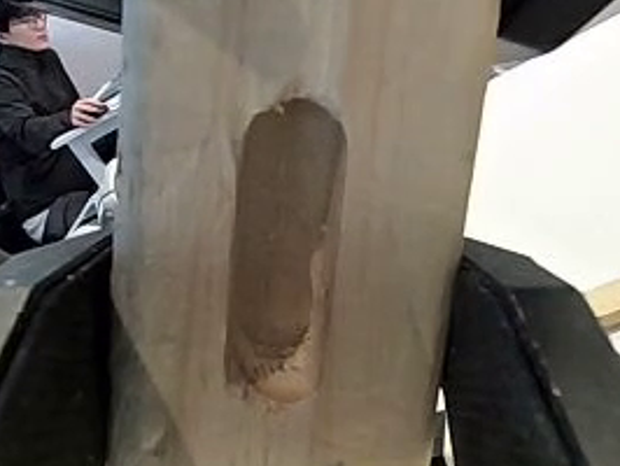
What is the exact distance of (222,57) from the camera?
75mm

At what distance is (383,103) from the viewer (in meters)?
0.076

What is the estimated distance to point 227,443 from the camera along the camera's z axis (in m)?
0.087

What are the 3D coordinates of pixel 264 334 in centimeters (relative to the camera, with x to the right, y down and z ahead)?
(-0.5, 1.2, 8.3)

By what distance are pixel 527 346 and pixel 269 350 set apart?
2.9 cm

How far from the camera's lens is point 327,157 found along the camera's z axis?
0.077 metres

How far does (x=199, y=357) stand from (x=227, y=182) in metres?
0.022

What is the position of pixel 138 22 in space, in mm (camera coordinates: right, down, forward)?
(-19, -23, 76)

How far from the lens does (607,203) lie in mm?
477

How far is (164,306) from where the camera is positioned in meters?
0.083

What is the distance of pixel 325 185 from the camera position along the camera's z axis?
0.256 feet

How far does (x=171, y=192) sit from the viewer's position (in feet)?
0.259

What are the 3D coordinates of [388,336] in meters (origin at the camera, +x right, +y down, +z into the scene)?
(0.009, 0.012, 0.085)

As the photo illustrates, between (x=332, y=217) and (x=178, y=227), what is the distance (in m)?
0.018

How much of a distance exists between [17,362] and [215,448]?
30mm

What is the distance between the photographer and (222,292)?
3.21 inches

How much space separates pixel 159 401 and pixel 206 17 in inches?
1.80

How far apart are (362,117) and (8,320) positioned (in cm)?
4.2
